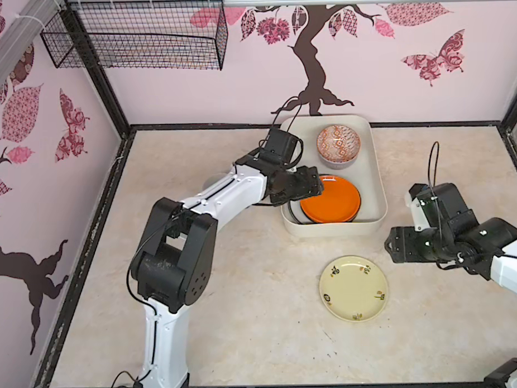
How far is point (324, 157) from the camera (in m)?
1.07
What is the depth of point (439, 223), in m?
0.66
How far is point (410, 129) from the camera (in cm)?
122.7
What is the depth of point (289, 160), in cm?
82.2
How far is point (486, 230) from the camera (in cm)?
59.2
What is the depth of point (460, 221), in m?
0.64
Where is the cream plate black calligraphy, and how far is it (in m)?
(353, 287), 0.904 m
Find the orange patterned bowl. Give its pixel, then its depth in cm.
(338, 146), 112.8 cm
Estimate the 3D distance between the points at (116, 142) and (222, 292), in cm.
63.0
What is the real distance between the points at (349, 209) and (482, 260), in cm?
44.2
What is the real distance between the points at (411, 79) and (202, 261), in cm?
86.0
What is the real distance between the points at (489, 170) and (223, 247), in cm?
75.5
